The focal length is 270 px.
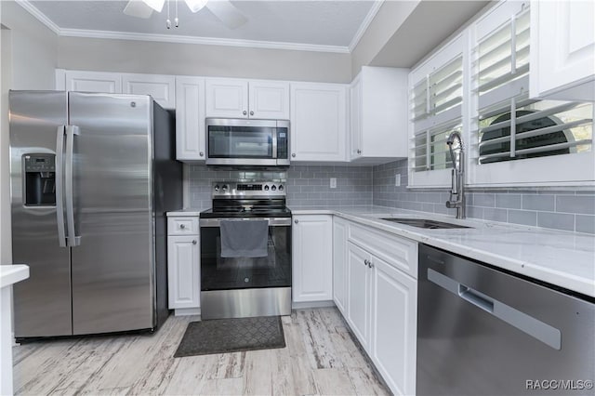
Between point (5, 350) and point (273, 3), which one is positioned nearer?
point (5, 350)

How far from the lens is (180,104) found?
2.42m

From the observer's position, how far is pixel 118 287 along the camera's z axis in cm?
195

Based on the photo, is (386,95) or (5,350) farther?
(386,95)

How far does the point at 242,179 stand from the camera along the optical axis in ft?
9.13

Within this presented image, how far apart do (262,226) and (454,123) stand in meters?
1.58

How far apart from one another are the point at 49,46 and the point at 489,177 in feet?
11.6

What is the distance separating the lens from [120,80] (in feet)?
7.86

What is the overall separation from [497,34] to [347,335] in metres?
2.11

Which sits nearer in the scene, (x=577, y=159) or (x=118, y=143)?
(x=577, y=159)

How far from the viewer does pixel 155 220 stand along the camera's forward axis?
2.04 meters

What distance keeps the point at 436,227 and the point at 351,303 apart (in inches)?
32.3

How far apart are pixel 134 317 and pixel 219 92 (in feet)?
6.57

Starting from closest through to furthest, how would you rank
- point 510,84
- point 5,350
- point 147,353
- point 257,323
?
point 5,350 < point 510,84 < point 147,353 < point 257,323

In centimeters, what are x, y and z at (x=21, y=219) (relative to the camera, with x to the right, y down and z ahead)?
(-193, 15, 185)

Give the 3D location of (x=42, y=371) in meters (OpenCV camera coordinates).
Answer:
(-1.57, 1.07, 1.64)

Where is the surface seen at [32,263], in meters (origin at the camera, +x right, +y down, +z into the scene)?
(-1.87, 0.46, 1.87)

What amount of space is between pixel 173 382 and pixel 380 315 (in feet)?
4.12

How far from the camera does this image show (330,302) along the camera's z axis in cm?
254

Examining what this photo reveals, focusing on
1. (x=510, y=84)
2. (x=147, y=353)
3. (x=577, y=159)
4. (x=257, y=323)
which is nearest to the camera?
(x=577, y=159)

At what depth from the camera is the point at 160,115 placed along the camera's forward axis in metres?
2.16

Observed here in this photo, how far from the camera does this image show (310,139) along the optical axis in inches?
102

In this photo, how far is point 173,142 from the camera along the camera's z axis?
245 cm
